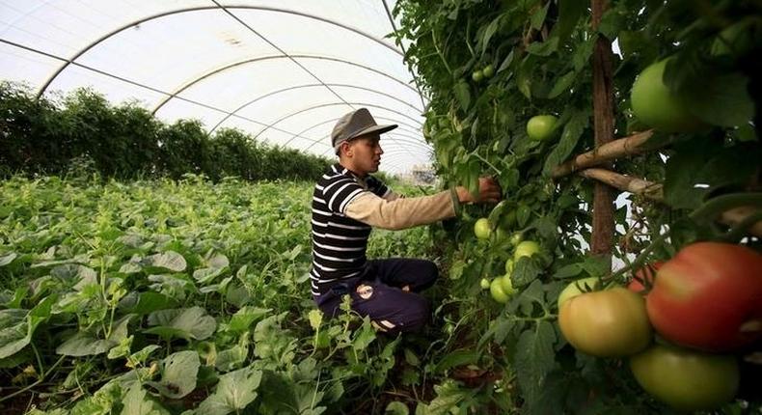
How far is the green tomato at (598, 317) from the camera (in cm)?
41.9
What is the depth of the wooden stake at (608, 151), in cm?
77.2
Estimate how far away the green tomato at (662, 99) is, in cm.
42.3
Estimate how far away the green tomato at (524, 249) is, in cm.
100.7
